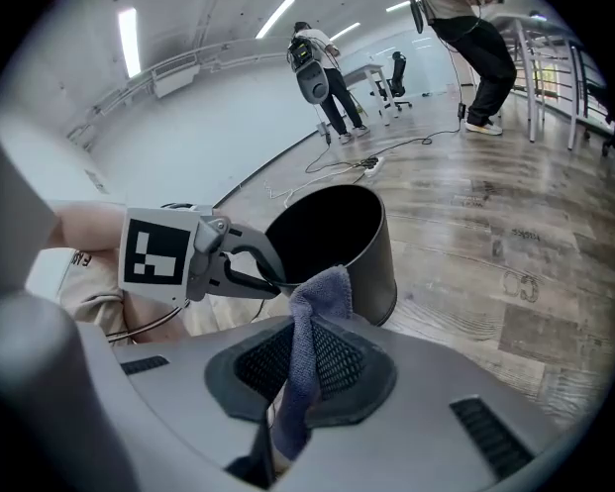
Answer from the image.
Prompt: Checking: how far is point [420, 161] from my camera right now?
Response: 610mm

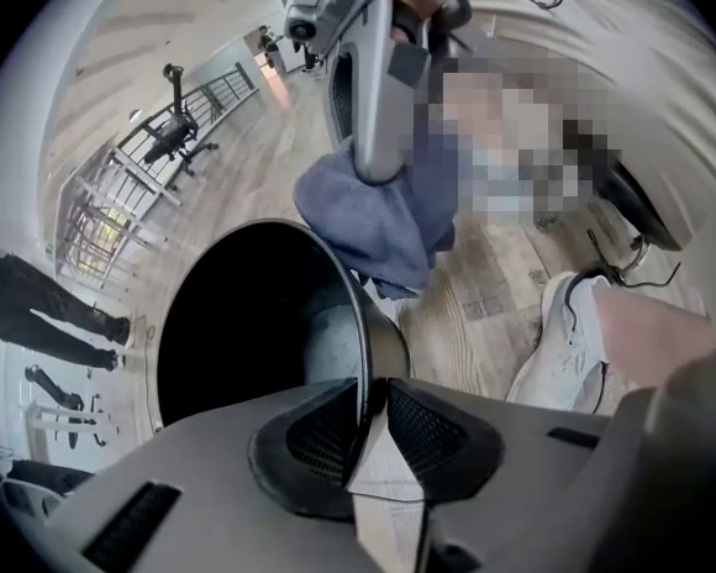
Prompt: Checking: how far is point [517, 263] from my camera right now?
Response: 284mm

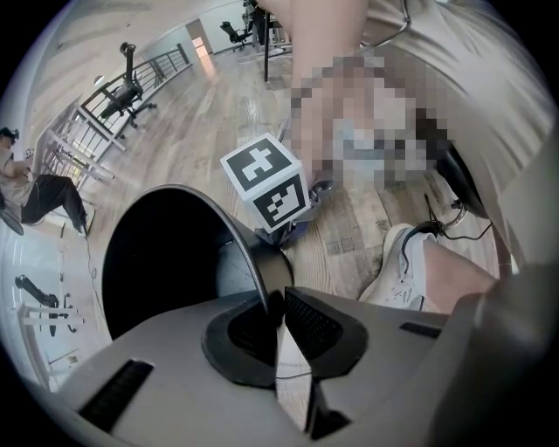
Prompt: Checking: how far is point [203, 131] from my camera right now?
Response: 508mm

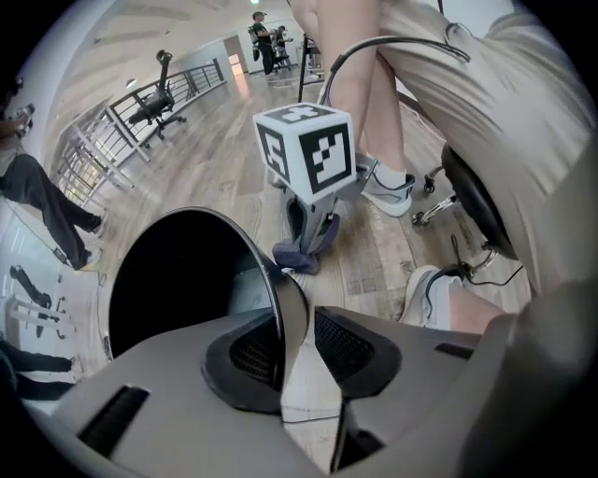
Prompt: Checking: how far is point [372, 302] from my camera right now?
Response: 280mm

